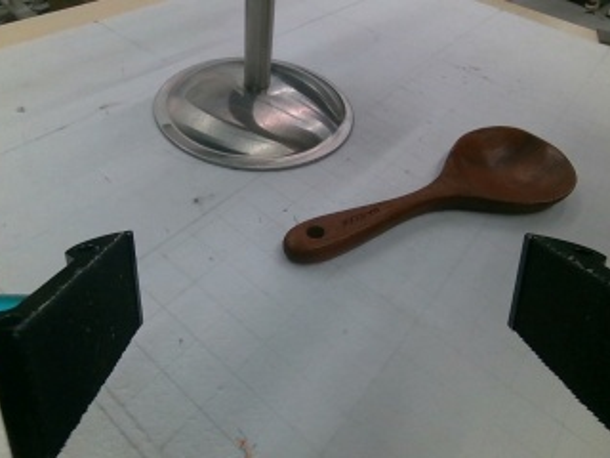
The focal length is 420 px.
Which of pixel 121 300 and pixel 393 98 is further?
pixel 393 98

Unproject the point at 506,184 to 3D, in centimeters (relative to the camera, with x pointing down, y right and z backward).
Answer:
(-2.9, 13.0, -27.4)

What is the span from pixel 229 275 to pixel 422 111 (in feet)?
0.719

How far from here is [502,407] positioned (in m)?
0.184

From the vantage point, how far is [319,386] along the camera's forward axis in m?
0.179

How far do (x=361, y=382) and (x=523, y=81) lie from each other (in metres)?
0.350

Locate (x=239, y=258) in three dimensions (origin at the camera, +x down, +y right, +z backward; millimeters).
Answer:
(16, -35, -218)

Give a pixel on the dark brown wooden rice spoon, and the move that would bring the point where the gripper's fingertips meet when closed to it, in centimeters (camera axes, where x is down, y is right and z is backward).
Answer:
(452,189), offset (-3.1, 8.5, -14.1)

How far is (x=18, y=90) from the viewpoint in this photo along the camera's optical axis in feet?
0.951

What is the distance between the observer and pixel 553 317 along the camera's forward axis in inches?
3.33

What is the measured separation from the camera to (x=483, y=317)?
8.42 inches

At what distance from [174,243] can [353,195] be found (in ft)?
0.369

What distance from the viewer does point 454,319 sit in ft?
0.692

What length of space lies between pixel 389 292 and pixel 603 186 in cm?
20.0

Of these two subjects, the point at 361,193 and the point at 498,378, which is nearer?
the point at 498,378

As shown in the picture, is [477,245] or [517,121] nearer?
[477,245]

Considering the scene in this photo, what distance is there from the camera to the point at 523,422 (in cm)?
18.1

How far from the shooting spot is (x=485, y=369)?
195 mm
